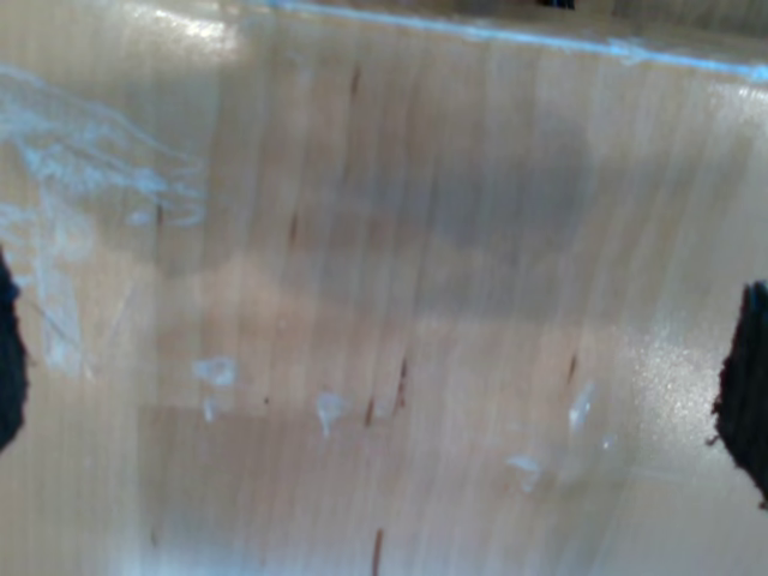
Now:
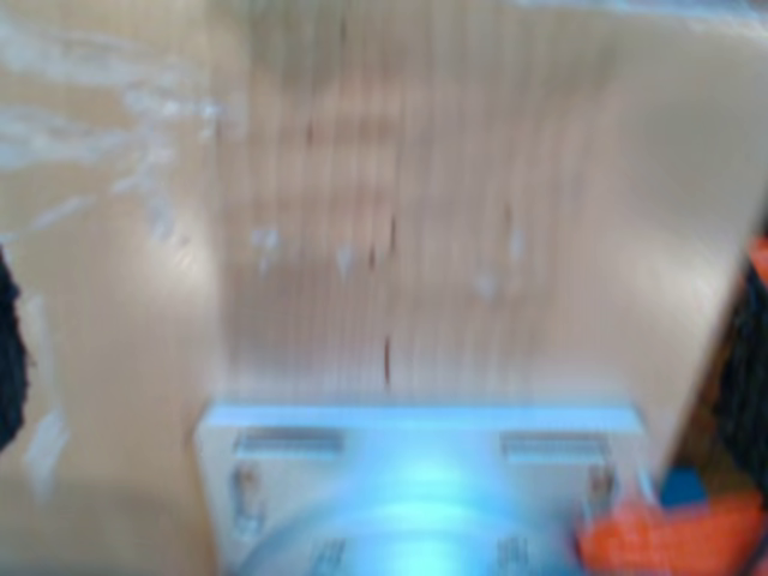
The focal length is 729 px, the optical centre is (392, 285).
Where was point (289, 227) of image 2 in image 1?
[253, 361]
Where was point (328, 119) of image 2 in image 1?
[323, 212]
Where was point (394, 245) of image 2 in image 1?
[403, 397]
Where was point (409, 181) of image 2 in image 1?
[434, 310]
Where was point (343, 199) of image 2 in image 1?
[335, 328]
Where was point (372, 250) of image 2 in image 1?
[371, 400]
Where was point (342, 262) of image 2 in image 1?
[325, 415]
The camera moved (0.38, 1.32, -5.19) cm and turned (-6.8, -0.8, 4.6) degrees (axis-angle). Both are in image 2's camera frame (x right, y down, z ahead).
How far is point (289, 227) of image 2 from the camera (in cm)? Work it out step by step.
Same point in image 1: (253, 361)
Lens distortion: small
Without the rotation = (253, 361) rotated by (6.8, 0.8, -4.6) degrees = (267, 285)
Parallax in y = 285 - 227 = 58 px
Pixels from centre = 285 - 285 = 0 px
Depth = (focal length × move down - pixels from centre × move ahead) / parallax = (729 × 1.32 - 0 × (-5.19)) / 58 = (962.28 - 0) / 58 = 962.28 / 58 = 16.6 cm
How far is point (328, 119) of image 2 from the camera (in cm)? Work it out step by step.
Same point in image 1: (323, 212)
Lens distortion: small
Without the rotation = (323, 212) rotated by (6.8, 0.8, -4.6) degrees = (323, 129)
Parallax in y = 129 - 119 = 10 px
Pixels from centre = 129 - 285 = -156 px
Depth = (focal length × move down - pixels from centre × move ahead) / parallax = (729 × 1.32 - (-156) × (-5.19)) / 10 = (962.28 - 809.64) / 10 = 152.64 / 10 = 15.3 cm
